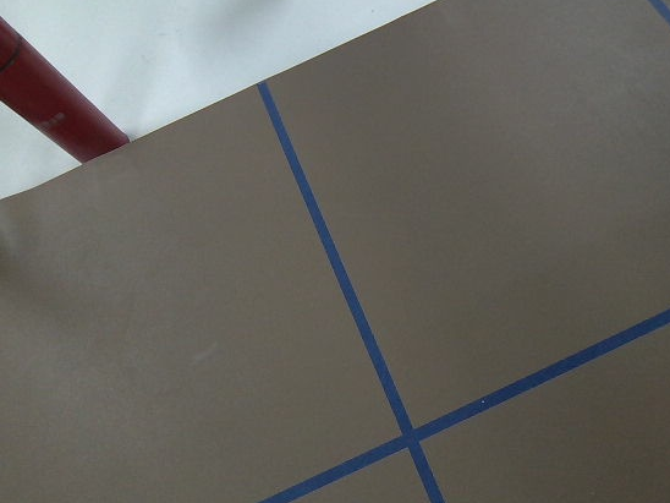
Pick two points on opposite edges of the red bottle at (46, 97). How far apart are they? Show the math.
Physical span ≈ 5.4 cm
Edges: (26, 119), (65, 78)
Apparent span = √((65 - 26)² + (119 - 78)²) = 57 px
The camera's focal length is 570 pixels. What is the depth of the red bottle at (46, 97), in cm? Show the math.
Distance from the camera = focal length × physical span / apparent span = 570 × 5.4 / 57 = 54.0 cm
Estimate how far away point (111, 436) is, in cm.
49.4
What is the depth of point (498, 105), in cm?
55.2
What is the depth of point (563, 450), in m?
0.438
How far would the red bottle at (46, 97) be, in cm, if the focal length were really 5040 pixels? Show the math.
Distance from the camera = focal length × physical span / apparent span = 5040 × 5.4 / 57 = 477.5 cm
